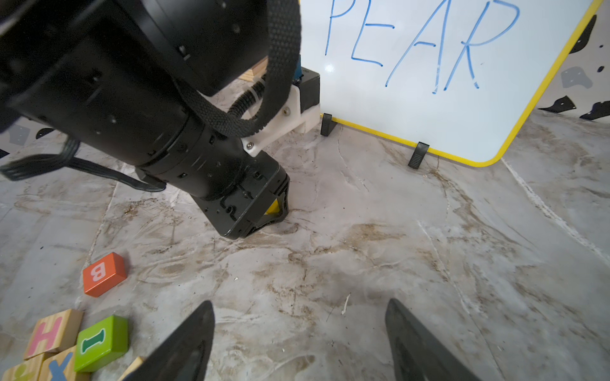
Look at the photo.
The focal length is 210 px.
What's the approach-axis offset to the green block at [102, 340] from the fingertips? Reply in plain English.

The approach depth from the fingertips to the green block at [102, 340] is about 4.3cm.

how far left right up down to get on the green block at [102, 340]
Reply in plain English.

In the plane at right angles to the fingers, the tool must move to align with the green block at [102, 340] by 16.6cm left and 9.7cm down.

